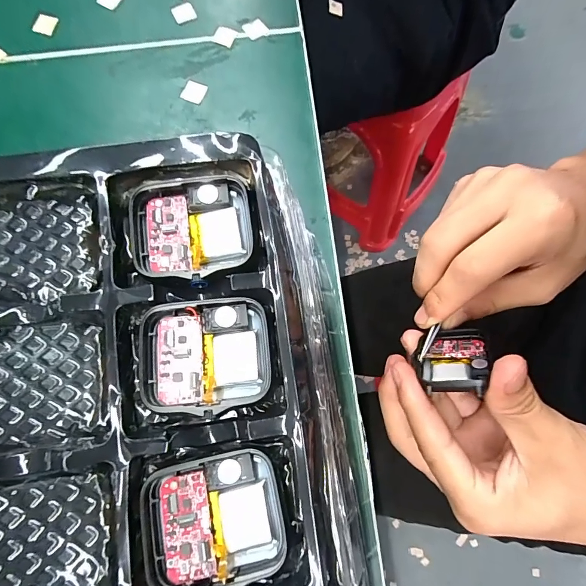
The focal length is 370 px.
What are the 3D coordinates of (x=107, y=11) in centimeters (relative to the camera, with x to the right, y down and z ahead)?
(-13.9, -21.1, 30.4)

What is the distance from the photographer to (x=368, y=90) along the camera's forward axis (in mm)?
483

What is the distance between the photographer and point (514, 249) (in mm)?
173

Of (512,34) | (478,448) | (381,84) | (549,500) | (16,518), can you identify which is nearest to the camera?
(16,518)

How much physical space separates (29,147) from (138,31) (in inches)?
4.60

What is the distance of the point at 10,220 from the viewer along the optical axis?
14.2 centimetres

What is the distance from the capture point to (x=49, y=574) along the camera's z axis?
109 mm

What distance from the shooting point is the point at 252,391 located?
0.412 feet

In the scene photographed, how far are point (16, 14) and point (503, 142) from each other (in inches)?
49.41

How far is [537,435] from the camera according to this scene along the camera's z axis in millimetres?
166

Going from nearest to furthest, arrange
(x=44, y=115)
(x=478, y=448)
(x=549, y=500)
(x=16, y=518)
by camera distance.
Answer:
1. (x=16, y=518)
2. (x=549, y=500)
3. (x=478, y=448)
4. (x=44, y=115)

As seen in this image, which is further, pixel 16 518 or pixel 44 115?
pixel 44 115

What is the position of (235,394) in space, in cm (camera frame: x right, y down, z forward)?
(-2.0, 3.6, 12.6)

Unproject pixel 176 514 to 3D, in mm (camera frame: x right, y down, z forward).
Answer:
(-37, 71, 113)

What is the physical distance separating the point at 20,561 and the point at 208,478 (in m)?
0.060

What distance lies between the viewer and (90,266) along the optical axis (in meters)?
0.138

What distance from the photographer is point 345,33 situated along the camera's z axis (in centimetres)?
42.6

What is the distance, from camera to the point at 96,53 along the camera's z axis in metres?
0.293

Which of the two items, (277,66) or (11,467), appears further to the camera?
(277,66)

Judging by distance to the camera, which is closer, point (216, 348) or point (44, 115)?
point (216, 348)

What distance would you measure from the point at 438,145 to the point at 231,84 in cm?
90.3

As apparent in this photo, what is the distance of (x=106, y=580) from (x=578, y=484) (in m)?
0.196

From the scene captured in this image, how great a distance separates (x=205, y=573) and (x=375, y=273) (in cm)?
44.6
